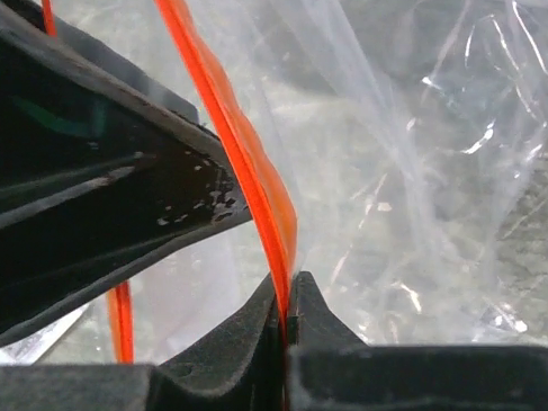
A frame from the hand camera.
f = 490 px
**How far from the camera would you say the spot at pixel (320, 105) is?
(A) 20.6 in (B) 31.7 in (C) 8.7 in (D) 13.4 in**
D

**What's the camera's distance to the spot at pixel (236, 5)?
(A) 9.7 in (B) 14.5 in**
B

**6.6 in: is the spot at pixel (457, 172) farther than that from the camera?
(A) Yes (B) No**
A

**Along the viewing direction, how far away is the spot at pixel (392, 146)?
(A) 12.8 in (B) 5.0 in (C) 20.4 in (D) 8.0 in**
A

